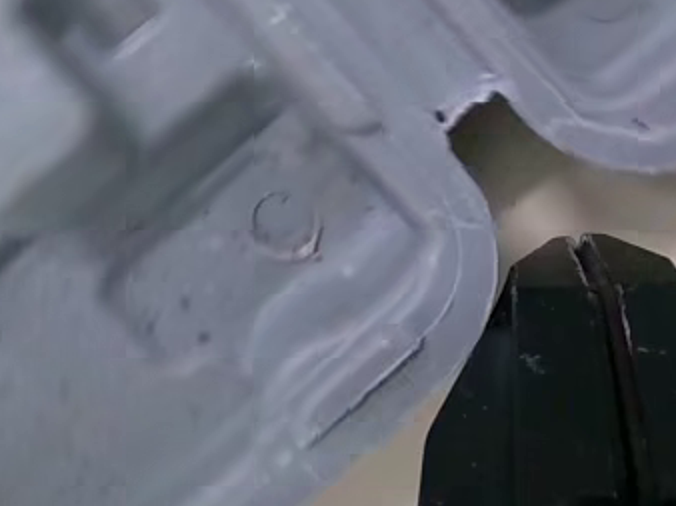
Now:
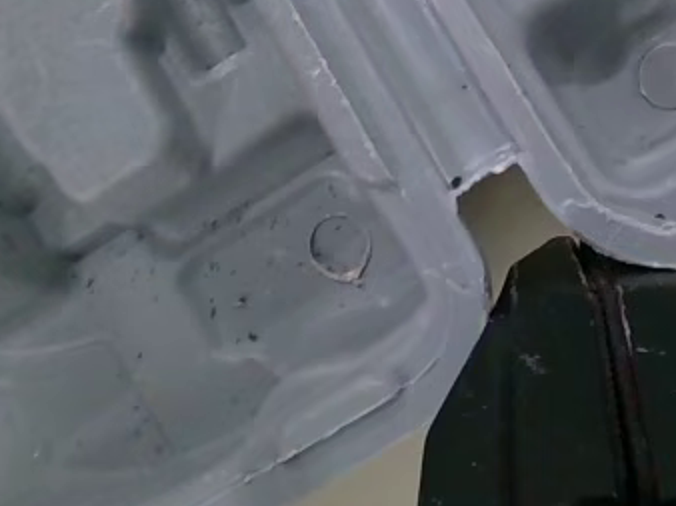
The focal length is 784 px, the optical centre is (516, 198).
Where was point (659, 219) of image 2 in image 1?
moved
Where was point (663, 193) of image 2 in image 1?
moved
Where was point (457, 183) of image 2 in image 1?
moved
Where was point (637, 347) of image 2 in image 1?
on the gripper
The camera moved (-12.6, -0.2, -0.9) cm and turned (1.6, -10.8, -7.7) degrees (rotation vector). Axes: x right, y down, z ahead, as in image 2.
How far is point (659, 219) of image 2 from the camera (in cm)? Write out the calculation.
Same point in image 1: it moved, so can't triangulate
Depth: about 8.6 cm
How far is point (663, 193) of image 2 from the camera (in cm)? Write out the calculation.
Same point in image 1: it moved, so can't triangulate
Depth: about 8.8 cm
